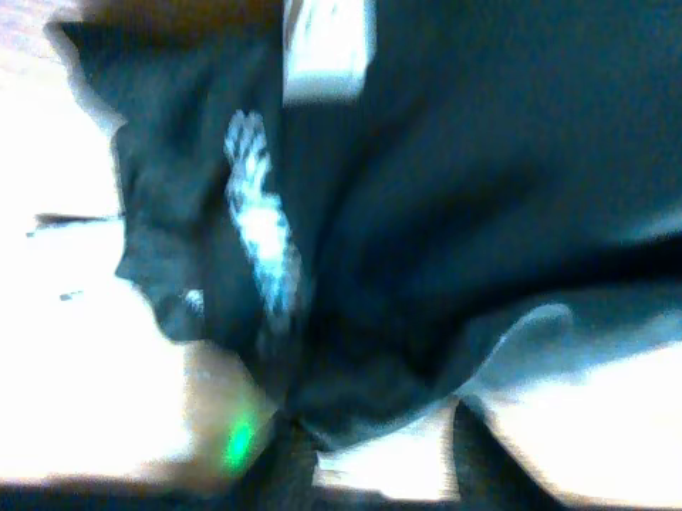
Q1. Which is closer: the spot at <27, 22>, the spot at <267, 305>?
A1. The spot at <27, 22>

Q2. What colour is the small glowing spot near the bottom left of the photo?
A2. Bright green

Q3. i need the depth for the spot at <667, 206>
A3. 14.2 cm

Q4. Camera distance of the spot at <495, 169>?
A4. 13.8 cm

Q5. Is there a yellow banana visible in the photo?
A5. No, there is no yellow banana visible in the photo.

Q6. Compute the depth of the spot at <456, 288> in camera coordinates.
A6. 16.6 cm

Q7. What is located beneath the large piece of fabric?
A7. A bright, whitish surface is beneath the dark fabric.

